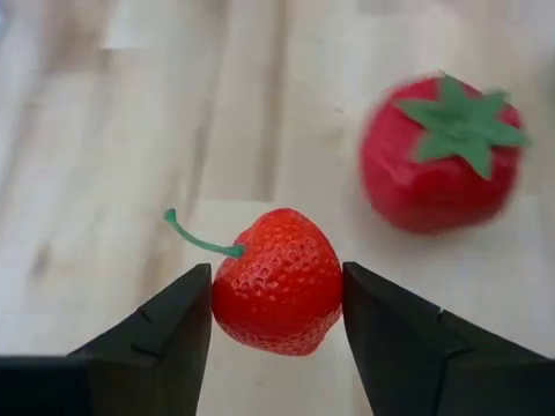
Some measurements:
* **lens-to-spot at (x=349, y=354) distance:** 17.5 centimetres
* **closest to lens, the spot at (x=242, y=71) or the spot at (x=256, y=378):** The spot at (x=256, y=378)
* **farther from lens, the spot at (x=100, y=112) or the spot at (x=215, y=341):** The spot at (x=100, y=112)
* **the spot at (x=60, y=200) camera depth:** 21.3 centimetres
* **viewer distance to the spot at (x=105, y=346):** 5.8 centimetres
